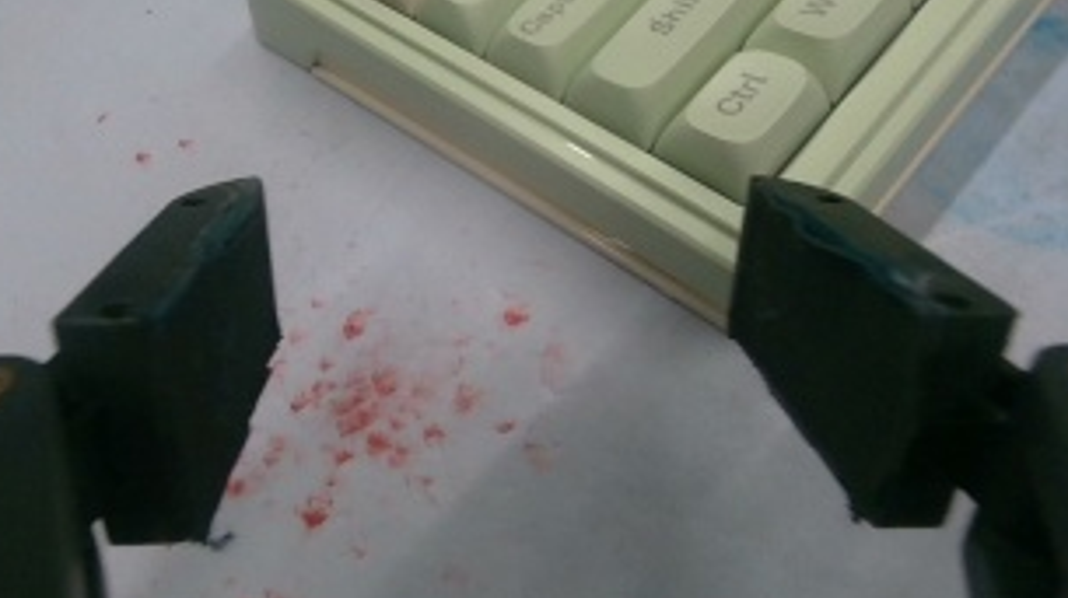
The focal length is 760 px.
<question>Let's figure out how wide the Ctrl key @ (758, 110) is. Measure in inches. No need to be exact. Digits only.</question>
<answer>1</answer>
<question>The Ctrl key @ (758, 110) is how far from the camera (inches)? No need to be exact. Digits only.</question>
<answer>4</answer>
